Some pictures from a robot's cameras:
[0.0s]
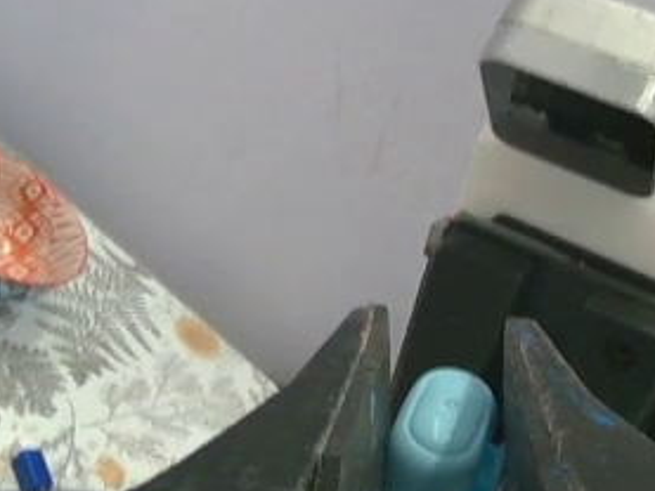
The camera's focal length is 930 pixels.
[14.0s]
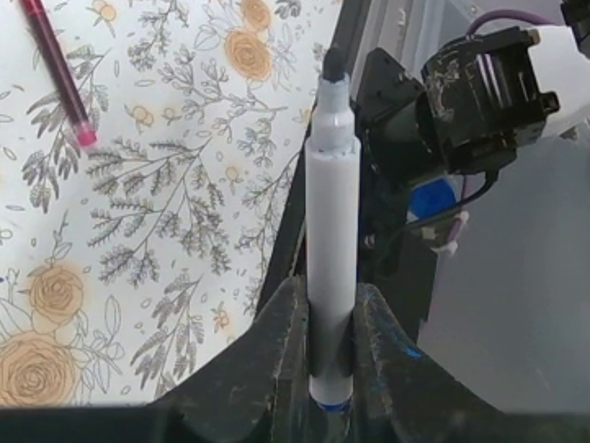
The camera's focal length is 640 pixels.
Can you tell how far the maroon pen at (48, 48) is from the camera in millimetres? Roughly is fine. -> 356 millimeters
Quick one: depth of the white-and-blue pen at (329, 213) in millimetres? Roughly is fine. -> 106 millimeters
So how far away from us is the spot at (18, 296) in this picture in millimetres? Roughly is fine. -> 316 millimeters
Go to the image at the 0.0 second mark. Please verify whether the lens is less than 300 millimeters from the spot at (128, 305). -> no
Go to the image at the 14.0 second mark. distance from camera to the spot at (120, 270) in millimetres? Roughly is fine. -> 353 millimeters
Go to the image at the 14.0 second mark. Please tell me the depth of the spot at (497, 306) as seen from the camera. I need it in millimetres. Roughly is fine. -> 574 millimeters
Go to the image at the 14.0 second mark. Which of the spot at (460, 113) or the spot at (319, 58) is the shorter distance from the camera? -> the spot at (460, 113)
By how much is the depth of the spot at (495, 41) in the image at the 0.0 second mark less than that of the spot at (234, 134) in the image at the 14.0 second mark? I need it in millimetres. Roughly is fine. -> 248 millimeters
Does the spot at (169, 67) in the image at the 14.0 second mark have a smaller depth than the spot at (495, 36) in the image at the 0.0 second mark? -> no
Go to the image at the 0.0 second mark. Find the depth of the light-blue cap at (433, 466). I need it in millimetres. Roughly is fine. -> 139 millimeters
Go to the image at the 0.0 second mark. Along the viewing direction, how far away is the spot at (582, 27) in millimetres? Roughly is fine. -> 180 millimeters
